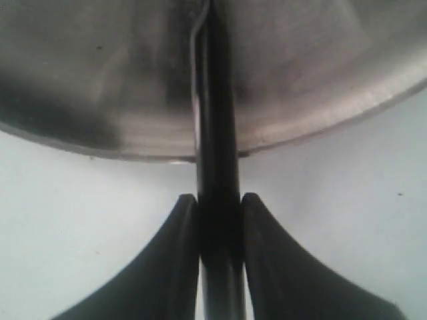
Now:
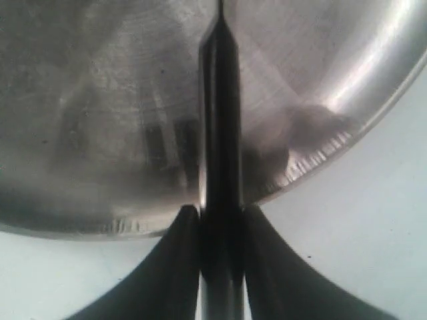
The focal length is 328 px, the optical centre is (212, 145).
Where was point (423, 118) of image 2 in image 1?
out of view
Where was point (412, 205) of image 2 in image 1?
out of view
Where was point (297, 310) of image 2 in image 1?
on the gripper
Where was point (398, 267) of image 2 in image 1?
out of view
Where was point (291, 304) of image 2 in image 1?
on the gripper
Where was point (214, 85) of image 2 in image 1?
moved
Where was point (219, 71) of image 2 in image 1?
moved
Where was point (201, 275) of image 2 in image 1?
on the gripper
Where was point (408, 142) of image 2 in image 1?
out of view
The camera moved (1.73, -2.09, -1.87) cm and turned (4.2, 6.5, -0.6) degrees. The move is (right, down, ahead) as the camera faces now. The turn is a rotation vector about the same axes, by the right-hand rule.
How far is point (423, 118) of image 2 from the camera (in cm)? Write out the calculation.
Match in image 1: out of view, so can't triangulate
Estimated depth ≈ 15.4 cm
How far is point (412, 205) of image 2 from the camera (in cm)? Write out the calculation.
Match in image 1: out of view, so can't triangulate
Estimated depth ≈ 17.4 cm
